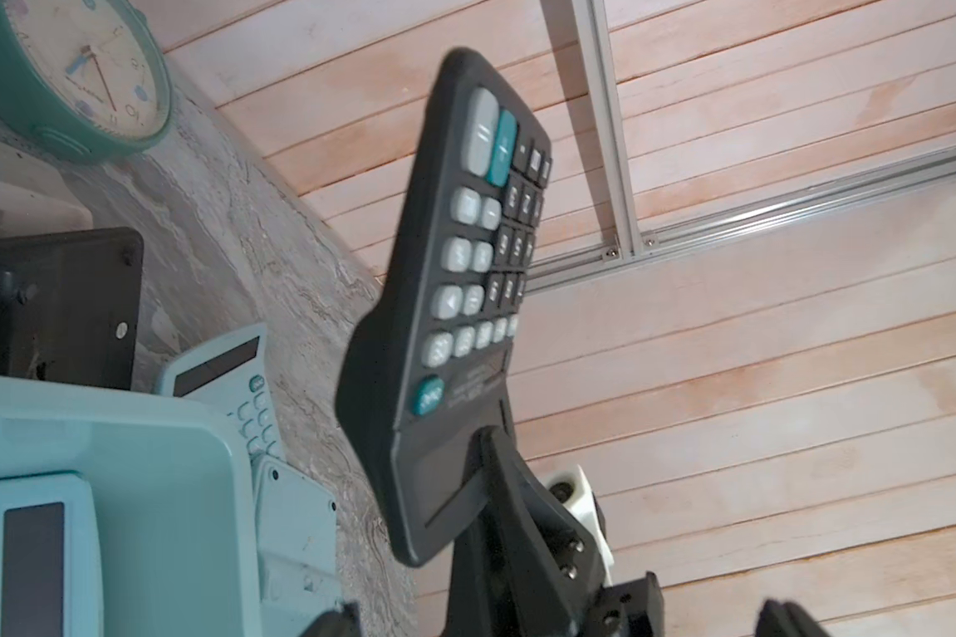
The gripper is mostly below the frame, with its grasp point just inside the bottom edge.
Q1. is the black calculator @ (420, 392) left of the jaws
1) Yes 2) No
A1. 1) Yes

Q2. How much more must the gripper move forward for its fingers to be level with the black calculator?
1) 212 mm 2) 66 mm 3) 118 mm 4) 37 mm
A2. 2) 66 mm

